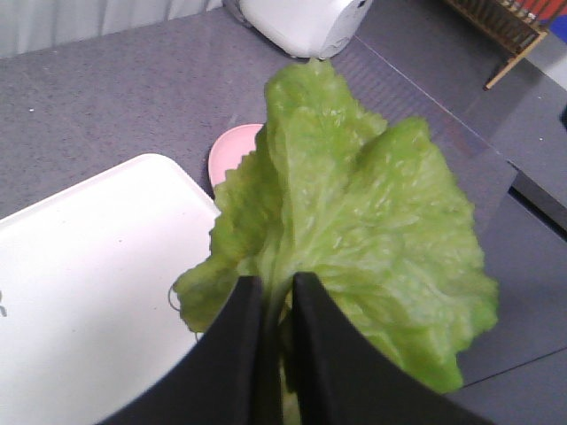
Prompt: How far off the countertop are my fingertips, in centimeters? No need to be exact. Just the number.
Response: 34

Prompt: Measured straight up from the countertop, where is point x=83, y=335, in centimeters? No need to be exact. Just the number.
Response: 0

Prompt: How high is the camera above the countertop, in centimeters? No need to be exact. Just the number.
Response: 44

